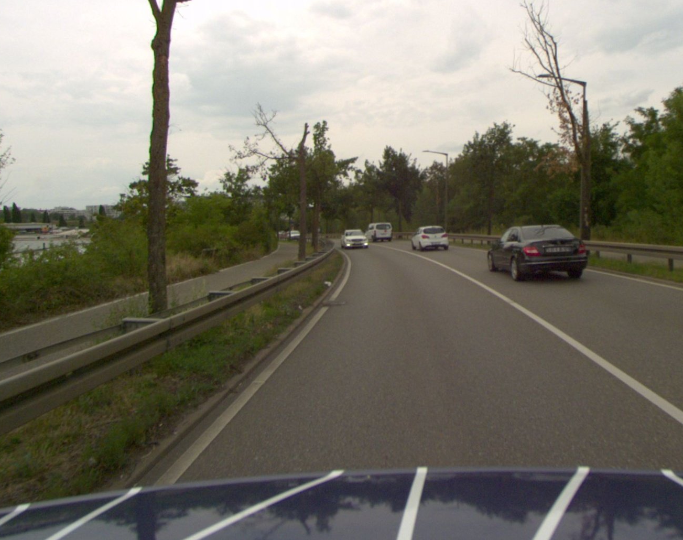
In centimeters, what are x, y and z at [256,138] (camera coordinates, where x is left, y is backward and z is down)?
(290, -1791, -485)

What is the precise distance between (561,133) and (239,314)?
612 inches

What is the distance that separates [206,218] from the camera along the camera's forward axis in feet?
79.6

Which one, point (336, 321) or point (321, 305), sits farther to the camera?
point (321, 305)

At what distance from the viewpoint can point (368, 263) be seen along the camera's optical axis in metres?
22.1

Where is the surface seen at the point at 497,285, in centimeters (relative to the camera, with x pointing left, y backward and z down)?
(-482, -1393, 49)

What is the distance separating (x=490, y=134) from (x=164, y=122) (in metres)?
27.1

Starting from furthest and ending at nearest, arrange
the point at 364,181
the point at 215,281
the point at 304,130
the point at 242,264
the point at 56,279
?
the point at 364,181
the point at 242,264
the point at 304,130
the point at 215,281
the point at 56,279

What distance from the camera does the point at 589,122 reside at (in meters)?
16.6

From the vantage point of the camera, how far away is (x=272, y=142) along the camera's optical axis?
18.1m

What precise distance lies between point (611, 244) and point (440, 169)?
46.5 metres

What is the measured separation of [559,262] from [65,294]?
9.87 metres

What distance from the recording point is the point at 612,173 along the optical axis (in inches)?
1358

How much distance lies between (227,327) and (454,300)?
716 centimetres

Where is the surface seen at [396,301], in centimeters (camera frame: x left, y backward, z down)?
(-137, -1094, 70)

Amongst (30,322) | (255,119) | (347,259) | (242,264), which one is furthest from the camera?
(347,259)

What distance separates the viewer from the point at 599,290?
33.2ft

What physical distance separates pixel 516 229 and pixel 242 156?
33.6 meters

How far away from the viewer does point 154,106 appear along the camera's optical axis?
588 cm

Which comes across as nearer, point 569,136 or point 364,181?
point 569,136

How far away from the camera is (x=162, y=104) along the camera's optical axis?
5892 millimetres

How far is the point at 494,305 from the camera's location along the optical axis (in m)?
10.8

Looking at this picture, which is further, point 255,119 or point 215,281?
point 255,119
